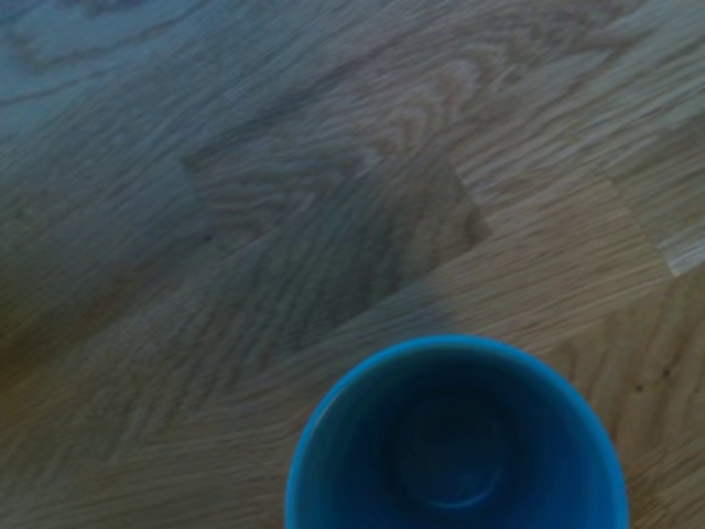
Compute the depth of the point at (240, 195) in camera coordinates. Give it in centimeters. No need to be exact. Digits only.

29

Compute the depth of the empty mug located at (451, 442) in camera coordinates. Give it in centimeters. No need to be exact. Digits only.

26

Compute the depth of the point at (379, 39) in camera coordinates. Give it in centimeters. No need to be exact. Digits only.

29

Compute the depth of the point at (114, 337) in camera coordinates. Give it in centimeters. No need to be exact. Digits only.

28

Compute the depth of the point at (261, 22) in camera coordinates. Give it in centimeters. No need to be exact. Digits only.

29

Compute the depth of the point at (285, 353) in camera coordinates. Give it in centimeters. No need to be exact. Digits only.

27

